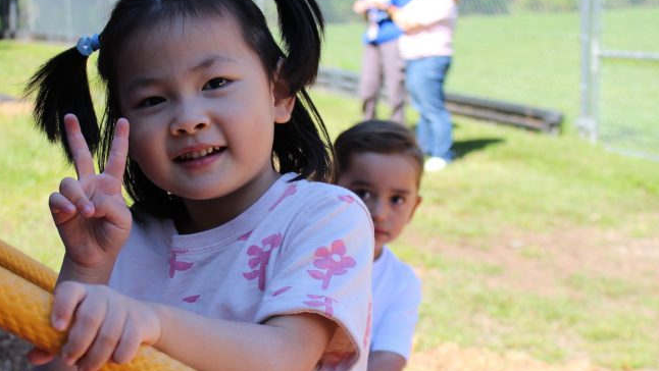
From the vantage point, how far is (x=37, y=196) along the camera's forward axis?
637 centimetres

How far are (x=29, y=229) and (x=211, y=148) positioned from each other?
4.16 m

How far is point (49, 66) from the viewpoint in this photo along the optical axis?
1939 mm

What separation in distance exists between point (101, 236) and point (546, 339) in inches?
133

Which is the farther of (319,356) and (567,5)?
(567,5)

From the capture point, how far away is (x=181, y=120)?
62.3 inches

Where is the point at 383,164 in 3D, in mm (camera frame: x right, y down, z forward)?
(152, -59, 2877)

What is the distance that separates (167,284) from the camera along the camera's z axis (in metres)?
1.73

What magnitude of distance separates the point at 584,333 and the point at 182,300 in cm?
323

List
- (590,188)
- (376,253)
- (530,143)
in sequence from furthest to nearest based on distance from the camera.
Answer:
(530,143)
(590,188)
(376,253)

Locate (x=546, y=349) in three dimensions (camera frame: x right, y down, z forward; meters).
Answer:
(0.93, 0.71, 4.37)

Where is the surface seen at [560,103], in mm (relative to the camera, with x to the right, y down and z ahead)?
(2820, -1002, 12439)

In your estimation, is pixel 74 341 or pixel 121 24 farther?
pixel 121 24

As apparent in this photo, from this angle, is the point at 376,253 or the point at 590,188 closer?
the point at 376,253

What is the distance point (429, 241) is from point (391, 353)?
3.43 metres

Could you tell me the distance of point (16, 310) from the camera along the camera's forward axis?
3.30 feet

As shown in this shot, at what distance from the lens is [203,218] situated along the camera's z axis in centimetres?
180

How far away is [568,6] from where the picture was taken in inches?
540

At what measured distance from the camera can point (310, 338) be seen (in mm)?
1493

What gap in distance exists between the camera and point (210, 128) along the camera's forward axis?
1.61m

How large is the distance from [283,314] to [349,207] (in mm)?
256

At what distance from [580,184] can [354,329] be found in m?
6.37

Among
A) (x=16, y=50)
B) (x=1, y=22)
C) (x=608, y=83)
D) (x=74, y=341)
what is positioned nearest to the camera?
(x=74, y=341)
